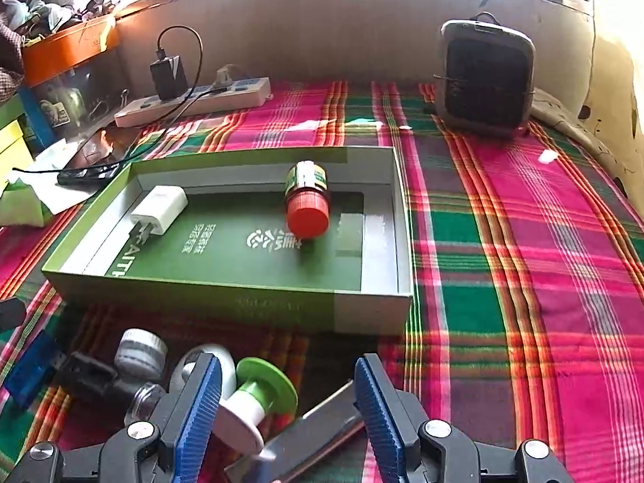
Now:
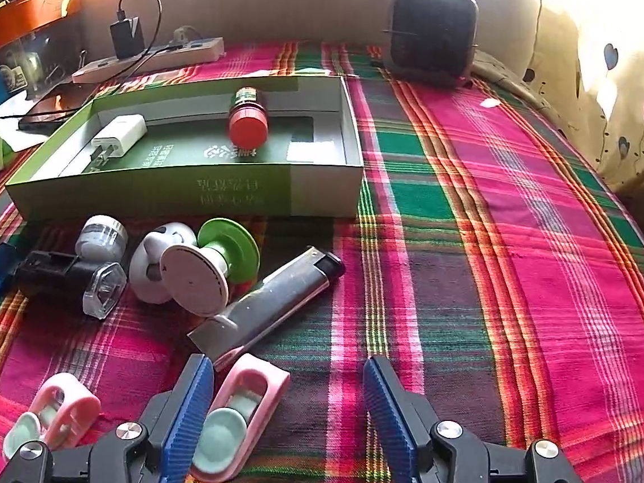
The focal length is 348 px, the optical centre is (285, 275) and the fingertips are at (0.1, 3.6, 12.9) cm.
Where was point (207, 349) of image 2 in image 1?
out of view
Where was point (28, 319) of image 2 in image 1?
[72, 417]
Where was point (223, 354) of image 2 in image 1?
out of view
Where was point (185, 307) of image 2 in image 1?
[223, 440]
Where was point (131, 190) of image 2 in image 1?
[171, 296]
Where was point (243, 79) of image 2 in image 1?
[290, 134]
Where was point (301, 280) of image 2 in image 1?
[337, 420]
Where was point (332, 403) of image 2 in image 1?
out of view
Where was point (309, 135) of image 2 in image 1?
[358, 216]
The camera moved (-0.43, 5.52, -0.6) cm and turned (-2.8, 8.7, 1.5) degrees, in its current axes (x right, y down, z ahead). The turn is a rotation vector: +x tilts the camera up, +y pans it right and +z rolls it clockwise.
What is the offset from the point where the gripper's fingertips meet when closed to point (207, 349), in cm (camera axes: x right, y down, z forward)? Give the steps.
Match in image 1: out of view, so can't triangulate
Estimated depth ≈ 13.4 cm
Right of the camera ≈ -3.1 cm
Down from the camera ≈ 3.0 cm
Offset = (right, down, depth) - fingertips = (-3.1, 3.0, 13.4) - (0.1, 3.6, 12.9) = (-3.2, -0.6, 0.5) cm
Is that point where the fingertips would close? maybe
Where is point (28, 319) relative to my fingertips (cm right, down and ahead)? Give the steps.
Match in image 1: (72, 417)
Lens distortion: too large to triangulate
Estimated depth ≈ 15.4 cm
Right of the camera ≈ -14.3 cm
Down from the camera ≈ 2.4 cm
Offset = (right, down, depth) - fingertips = (-14.3, 2.4, 15.4) - (0.1, 3.6, 12.9) = (-14.4, -1.2, 2.5) cm
Is that point where the fingertips would close? no
